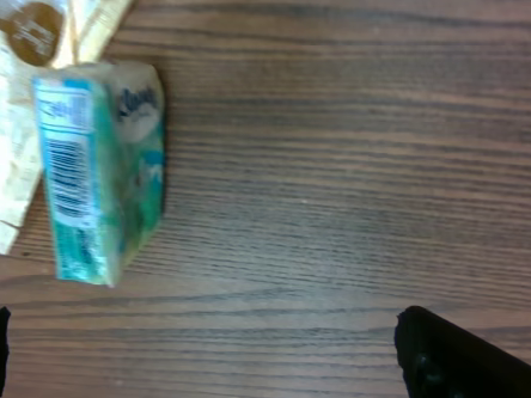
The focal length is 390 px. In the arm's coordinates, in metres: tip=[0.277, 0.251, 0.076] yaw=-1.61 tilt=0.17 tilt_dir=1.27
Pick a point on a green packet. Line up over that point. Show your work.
Green packet: pixel (99, 100)
Spot straight below the gripper: (243, 190)
Gap right in the image ≈ -0.039 m
Gap up in the image ≈ 0.048 m
Image right, in the arm's axes = (cos(yaw), sin(yaw)) = (cos(-1.61), sin(-1.61)) = (-0.039, -0.999)
Image up, in the arm's axes = (-sin(yaw), cos(yaw)) = (0.999, -0.039)
Move = gap right × image right + gap up × image up = -0.039 × (-0.039, -0.999) + 0.048 × (0.999, -0.039) = (0.049, 0.037) m
Target = tip + move = (0.277, 0.251) + (0.049, 0.037) = (0.326, 0.288) m
Length of the move = √(0.049² + 0.037²) = 0.061 m
Lined up before the move (within 0.02 m)? 0.061 ≥ 0.02, so no
